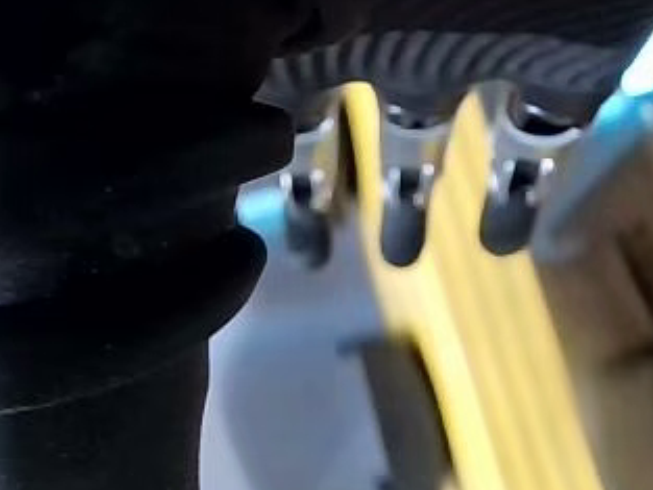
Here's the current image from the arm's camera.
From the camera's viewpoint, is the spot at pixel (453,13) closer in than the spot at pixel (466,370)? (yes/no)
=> Yes
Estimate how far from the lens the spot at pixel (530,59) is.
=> Approximately 10.0 cm
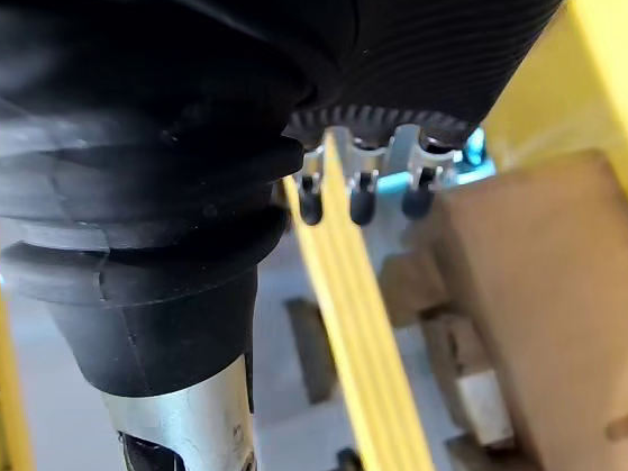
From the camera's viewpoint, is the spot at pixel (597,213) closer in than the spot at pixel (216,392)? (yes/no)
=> No
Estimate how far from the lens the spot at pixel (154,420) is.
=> Approximately 6.6 cm
